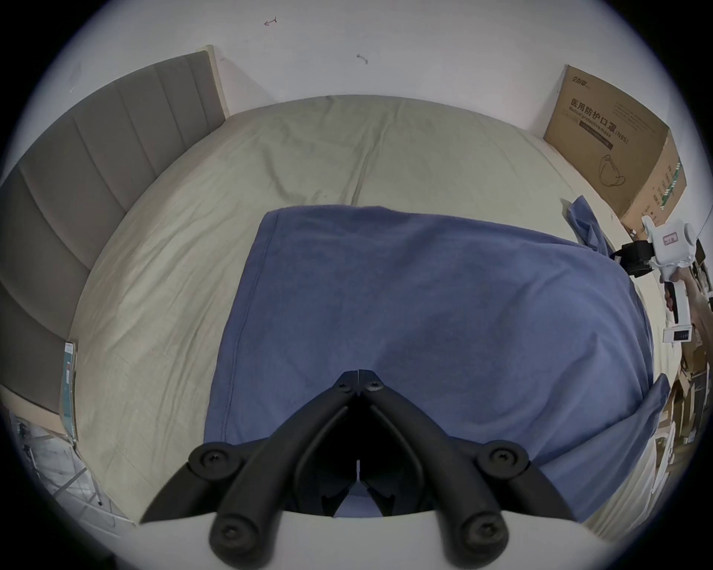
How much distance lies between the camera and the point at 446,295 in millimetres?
164

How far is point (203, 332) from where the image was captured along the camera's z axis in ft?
0.475

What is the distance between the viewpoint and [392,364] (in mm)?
138

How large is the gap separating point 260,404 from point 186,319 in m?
0.106

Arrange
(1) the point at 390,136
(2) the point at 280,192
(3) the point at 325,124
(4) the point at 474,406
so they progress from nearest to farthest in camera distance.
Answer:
(4) the point at 474,406 < (2) the point at 280,192 < (1) the point at 390,136 < (3) the point at 325,124

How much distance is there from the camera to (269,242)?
0.191 meters

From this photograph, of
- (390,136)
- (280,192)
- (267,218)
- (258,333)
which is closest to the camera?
(258,333)

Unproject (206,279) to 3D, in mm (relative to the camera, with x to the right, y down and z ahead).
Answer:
(-146, -6, 171)

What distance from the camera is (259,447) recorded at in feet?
0.162

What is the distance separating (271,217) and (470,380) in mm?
237

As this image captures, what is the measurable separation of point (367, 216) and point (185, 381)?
0.729ft

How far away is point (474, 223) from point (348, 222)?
0.449ft

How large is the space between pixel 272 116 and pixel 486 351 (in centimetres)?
73.7

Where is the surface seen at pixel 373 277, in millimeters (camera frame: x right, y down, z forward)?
(14, -7, 172)

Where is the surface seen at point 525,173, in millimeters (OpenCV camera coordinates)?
(348, -234, 304)

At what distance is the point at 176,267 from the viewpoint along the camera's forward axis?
18.0cm

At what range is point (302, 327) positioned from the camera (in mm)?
151

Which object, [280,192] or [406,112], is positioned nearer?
[280,192]

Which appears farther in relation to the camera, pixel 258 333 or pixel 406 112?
pixel 406 112

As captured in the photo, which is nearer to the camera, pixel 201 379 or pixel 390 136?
pixel 201 379

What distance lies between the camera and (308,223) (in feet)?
0.647

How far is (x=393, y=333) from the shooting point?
149 millimetres

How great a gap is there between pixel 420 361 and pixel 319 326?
0.254 ft
